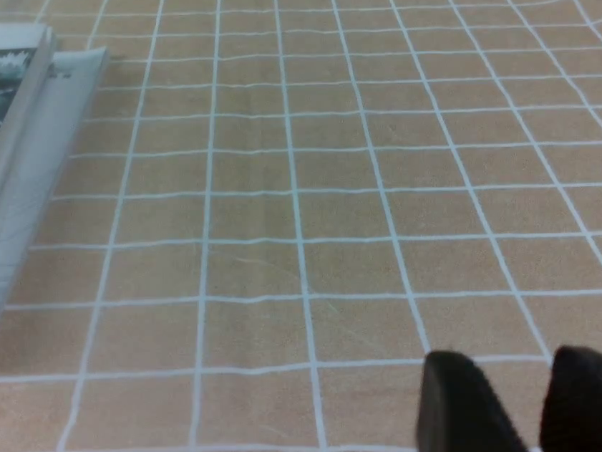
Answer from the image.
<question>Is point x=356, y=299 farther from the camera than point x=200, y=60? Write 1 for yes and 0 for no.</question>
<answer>0</answer>
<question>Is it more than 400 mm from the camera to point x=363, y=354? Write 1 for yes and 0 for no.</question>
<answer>0</answer>
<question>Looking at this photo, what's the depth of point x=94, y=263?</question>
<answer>Depth: 330 mm.</answer>
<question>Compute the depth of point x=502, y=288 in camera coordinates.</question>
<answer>Point x=502, y=288 sits about 324 mm away.</answer>
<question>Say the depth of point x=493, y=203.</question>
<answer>It's about 377 mm away.</answer>
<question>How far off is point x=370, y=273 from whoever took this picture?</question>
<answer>330 mm or so.</answer>
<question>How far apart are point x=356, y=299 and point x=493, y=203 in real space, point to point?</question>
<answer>Estimated: 114 mm.</answer>
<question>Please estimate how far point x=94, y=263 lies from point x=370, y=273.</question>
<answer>My estimate is 141 mm.</answer>
